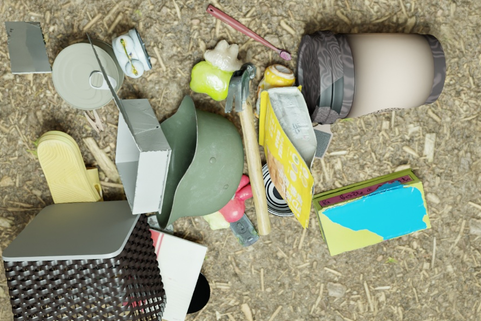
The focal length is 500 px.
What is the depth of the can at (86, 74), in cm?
98.2
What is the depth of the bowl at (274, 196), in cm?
105.2
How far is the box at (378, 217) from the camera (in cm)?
106.8
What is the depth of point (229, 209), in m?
1.052
